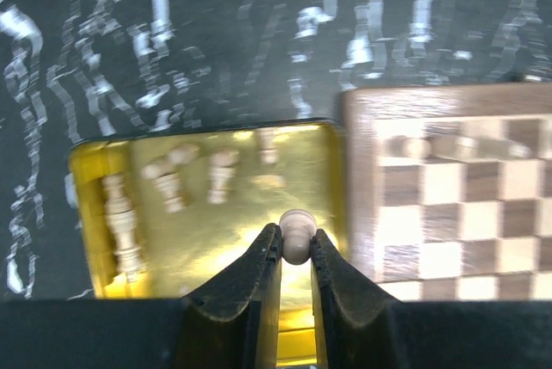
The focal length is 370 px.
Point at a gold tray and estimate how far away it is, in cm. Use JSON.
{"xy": [193, 240], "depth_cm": 28.8}
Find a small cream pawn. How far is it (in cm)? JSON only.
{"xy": [299, 227], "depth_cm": 15.0}
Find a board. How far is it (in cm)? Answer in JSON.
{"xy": [544, 227], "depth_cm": 28.2}
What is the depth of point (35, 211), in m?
0.280
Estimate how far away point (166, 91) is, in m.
0.272
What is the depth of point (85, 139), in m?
0.273
